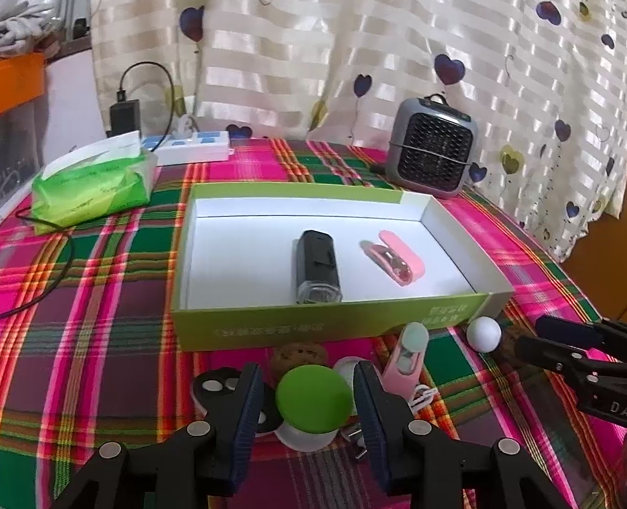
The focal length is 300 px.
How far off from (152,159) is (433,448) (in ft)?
1.118

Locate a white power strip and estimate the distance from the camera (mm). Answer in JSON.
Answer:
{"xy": [190, 145], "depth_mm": 369}

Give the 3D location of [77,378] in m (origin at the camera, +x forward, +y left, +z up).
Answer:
(0.124, 0.137, -0.066)

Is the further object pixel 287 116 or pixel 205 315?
pixel 287 116

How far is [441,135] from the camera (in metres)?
0.359

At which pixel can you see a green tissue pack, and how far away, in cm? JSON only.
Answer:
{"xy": [94, 187], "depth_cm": 23.8}

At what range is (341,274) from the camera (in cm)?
23.2

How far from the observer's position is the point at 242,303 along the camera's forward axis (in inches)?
7.54

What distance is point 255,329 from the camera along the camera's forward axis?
0.154 metres

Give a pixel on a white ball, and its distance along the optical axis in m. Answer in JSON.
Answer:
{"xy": [483, 333], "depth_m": 0.181}

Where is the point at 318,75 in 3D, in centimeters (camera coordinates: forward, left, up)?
(45.0, -1.0, 30.4)

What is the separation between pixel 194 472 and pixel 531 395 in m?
0.224

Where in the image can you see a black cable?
(12, 313)

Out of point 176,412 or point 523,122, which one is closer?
point 176,412

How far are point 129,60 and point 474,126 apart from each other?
509 mm

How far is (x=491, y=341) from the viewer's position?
0.179 metres

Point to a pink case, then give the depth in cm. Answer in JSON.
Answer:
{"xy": [393, 256], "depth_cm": 23.2}

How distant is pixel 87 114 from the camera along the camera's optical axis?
0.374m

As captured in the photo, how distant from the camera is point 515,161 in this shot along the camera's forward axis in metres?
0.608

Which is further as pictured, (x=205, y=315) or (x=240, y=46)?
(x=240, y=46)

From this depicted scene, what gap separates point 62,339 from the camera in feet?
0.462

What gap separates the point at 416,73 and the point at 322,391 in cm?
57.3

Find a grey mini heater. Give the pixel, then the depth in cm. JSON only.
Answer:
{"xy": [432, 153], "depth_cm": 37.0}
